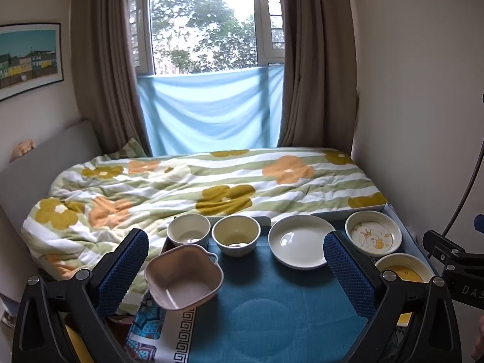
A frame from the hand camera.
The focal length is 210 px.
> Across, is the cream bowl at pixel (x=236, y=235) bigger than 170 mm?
No
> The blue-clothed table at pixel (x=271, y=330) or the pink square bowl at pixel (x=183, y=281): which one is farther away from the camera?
pink square bowl
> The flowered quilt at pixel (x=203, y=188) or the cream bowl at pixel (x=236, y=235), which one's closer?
cream bowl
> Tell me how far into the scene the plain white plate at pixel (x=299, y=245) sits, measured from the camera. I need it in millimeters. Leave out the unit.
483
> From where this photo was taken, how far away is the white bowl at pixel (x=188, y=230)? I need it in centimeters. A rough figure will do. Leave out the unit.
54
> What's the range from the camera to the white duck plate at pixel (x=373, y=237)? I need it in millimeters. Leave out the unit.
460
